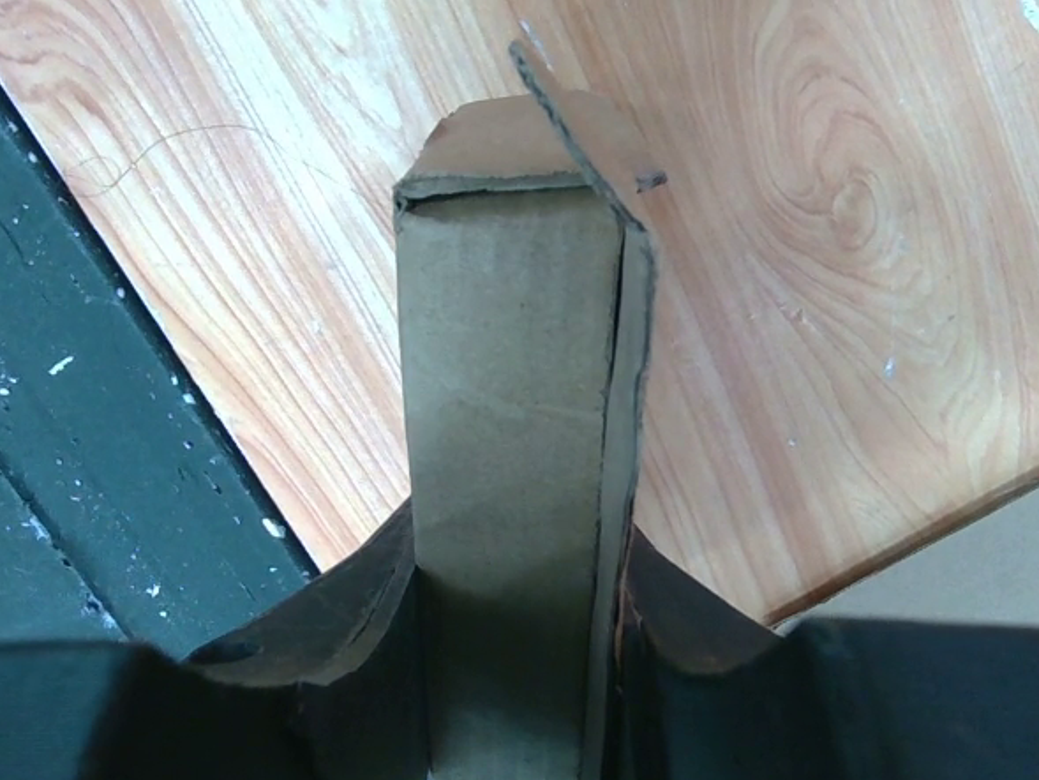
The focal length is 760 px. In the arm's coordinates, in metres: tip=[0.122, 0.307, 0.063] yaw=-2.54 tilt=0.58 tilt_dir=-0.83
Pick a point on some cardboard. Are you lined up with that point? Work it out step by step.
Cardboard: at (523, 240)
Spot straight below the gripper: (504, 428)
Offset right in the picture: about 0.014 m
Offset up in the picture: about 0.056 m
Picture right, in the arm's axes = (cos(yaw), sin(yaw)) = (cos(-2.54), sin(-2.54)) = (-0.824, -0.566)
Picture up, in the arm's axes = (-sin(yaw), cos(yaw)) = (0.566, -0.824)
Move = offset right * picture right + offset up * picture up = 0.014 * (-0.824, -0.566) + 0.056 * (0.566, -0.824) = (0.020, -0.054) m
Goal = tip + move = (0.122, 0.307) + (0.020, -0.054) = (0.142, 0.253) m
Length of the move = sqrt(0.020^2 + (-0.054)^2) = 0.058 m
Lined up (within 0.02 m)? 0.058 >= 0.02, so no
